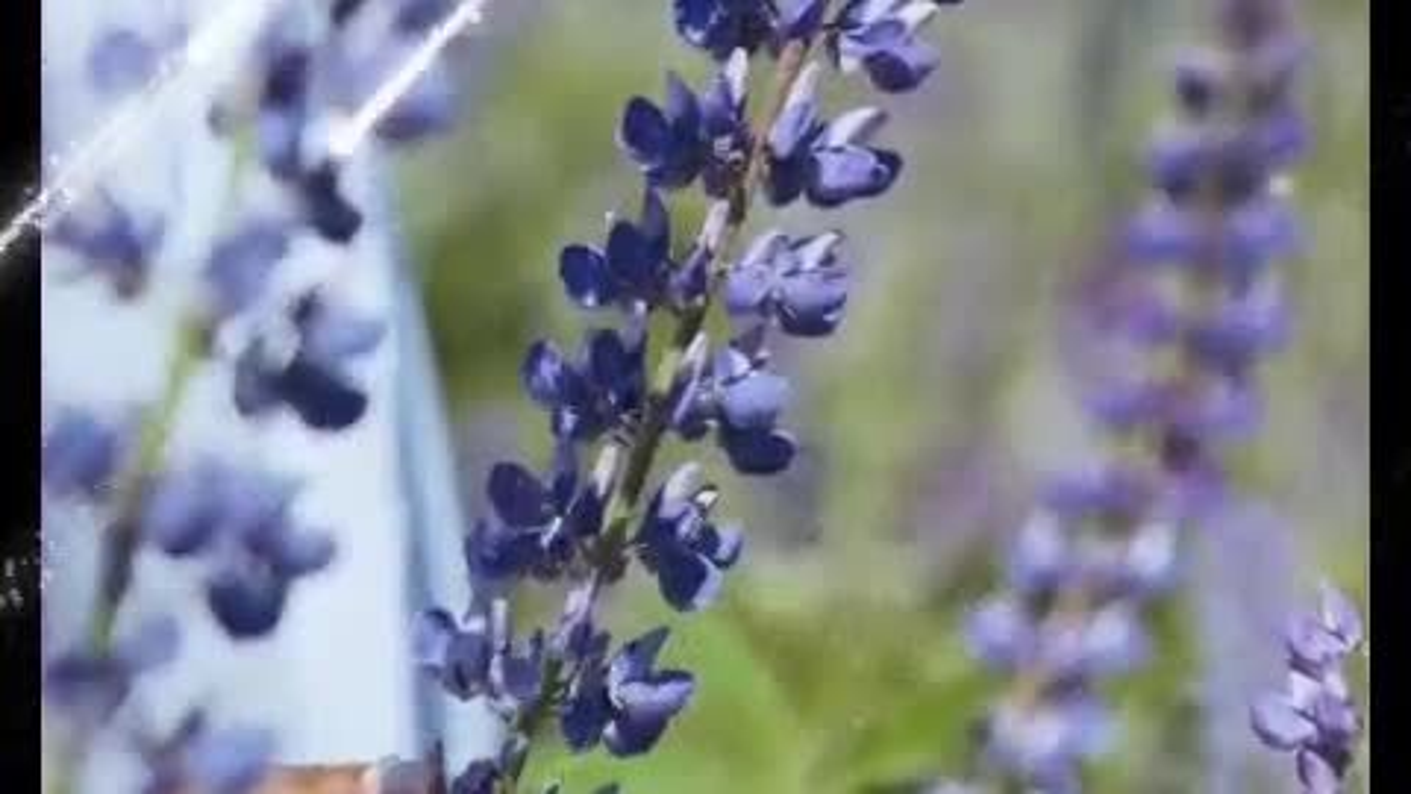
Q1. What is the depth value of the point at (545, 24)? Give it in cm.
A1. 51.7 centimeters.

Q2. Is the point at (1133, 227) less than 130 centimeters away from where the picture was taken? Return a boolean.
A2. True

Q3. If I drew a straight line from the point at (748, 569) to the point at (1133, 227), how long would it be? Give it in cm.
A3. 6.6 centimeters.

